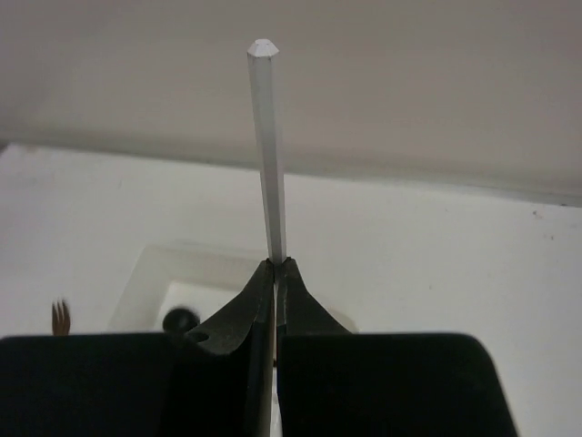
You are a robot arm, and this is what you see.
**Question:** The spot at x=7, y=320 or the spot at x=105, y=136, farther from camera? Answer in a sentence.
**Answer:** The spot at x=105, y=136 is more distant.

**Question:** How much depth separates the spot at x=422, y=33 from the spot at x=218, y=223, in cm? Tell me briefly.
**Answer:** Around 17.2 centimeters, I think.

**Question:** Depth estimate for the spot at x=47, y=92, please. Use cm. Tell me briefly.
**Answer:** 61.7 centimeters, roughly.

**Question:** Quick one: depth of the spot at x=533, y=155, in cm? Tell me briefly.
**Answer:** Close to 52.1 centimeters.

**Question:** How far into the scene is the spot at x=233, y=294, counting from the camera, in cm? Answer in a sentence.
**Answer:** The camera is 50.5 centimeters from the spot at x=233, y=294.

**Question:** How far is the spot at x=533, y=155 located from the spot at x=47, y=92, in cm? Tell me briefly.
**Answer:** Best guess: 79.5 centimeters.

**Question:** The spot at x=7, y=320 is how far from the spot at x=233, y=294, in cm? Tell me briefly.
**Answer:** Somewhere around 33.0 centimeters.

